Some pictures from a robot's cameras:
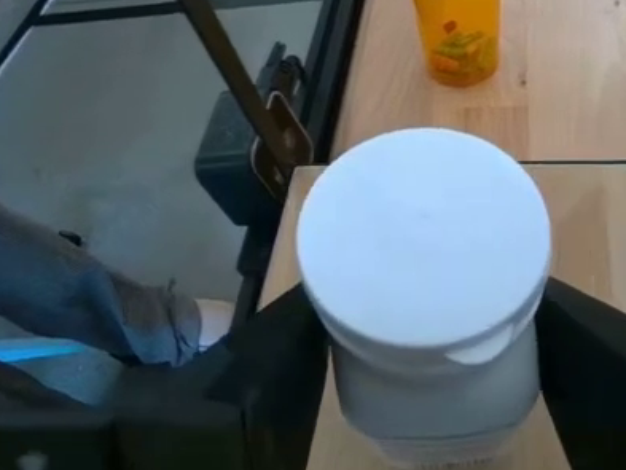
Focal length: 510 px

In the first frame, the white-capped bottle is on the right.
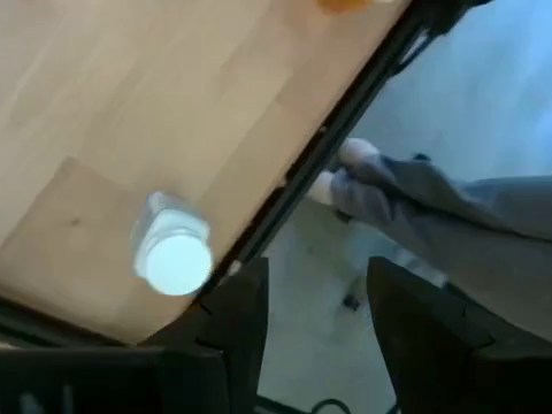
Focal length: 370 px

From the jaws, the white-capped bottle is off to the left as seen in the photo.
